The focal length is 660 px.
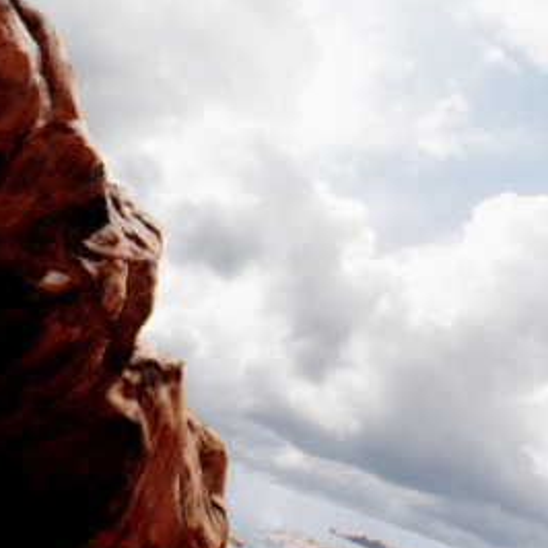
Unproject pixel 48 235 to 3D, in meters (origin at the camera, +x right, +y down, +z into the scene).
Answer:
(-3.52, -0.67, 10.69)

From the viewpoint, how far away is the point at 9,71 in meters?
7.90

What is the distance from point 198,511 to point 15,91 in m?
11.5

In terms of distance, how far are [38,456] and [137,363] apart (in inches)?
109

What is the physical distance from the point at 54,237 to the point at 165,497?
6078mm

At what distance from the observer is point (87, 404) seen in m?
11.4

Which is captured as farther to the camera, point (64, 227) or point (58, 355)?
point (64, 227)

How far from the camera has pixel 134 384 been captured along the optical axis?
1267 centimetres

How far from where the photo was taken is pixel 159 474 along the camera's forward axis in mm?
13099

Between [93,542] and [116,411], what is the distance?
2221mm

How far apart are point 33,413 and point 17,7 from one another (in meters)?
6.04

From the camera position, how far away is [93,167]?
36.4ft

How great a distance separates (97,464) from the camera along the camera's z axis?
11.1 meters

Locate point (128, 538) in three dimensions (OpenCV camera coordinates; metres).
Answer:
(-2.55, 4.67, 12.65)

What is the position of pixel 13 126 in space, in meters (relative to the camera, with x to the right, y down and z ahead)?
(-3.25, -1.90, 8.41)

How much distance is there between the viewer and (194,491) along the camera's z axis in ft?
54.2

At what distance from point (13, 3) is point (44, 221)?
11.9 feet

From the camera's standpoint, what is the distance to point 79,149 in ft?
33.6

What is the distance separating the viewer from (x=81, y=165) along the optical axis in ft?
34.2
